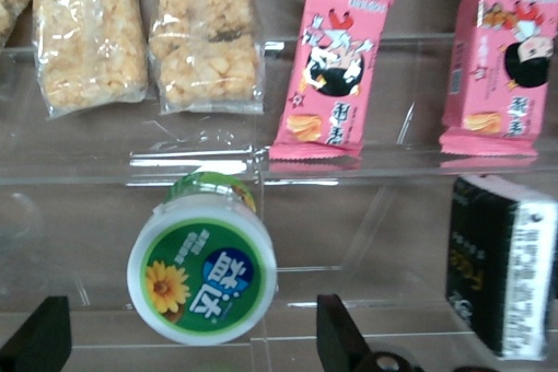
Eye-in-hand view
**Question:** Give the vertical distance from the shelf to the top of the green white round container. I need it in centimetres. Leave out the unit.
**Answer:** 17.0

